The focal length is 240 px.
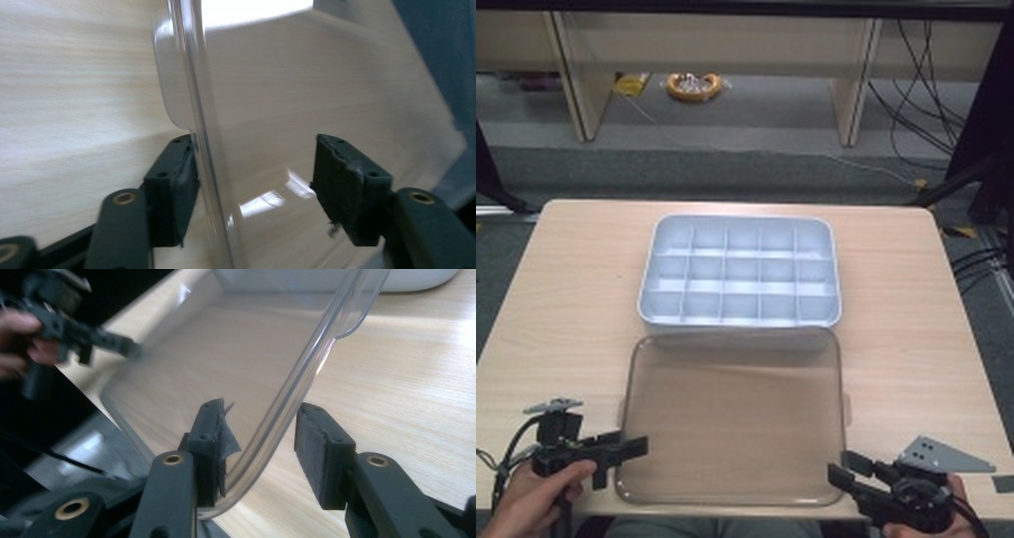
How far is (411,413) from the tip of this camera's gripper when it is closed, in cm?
11.0

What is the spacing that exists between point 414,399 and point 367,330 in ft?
0.271

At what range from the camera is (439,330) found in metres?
0.185

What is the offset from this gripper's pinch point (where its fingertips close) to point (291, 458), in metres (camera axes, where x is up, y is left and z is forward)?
(-0.030, -0.027, 0.053)

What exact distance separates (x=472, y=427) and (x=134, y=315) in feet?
1.682

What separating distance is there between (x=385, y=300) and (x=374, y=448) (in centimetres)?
16.2

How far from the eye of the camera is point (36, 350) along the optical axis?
0.936 feet

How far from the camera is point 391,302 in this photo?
0.226 m

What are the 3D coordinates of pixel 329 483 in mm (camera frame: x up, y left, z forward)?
(-24, -28, 73)

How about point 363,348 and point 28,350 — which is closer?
point 363,348

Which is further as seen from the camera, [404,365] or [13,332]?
[13,332]

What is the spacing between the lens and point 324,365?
20.7cm

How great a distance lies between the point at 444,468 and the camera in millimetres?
129

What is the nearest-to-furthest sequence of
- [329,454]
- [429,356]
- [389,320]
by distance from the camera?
[329,454] < [429,356] < [389,320]

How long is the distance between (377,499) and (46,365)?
36.6cm

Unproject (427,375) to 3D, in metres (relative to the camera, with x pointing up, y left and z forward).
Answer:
(0.020, -0.130, 0.166)

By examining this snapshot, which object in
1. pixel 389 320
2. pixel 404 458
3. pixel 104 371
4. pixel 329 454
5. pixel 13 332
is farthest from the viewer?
pixel 104 371

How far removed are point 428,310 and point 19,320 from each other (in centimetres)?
39.3

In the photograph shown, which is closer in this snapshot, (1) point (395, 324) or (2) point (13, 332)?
(1) point (395, 324)

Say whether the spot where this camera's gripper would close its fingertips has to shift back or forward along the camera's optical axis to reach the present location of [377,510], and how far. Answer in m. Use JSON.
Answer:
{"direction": "back", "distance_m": 0.059}

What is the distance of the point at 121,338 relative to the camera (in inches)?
12.05

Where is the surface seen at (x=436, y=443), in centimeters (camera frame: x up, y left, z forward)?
(-2.3, -11.3, 13.8)

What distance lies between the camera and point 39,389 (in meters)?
0.299

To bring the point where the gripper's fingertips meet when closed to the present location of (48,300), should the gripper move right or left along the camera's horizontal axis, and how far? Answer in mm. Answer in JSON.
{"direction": "left", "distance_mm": 232}

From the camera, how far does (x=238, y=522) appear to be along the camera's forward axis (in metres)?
0.151

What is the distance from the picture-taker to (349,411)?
17.1 cm

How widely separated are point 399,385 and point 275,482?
0.110 m
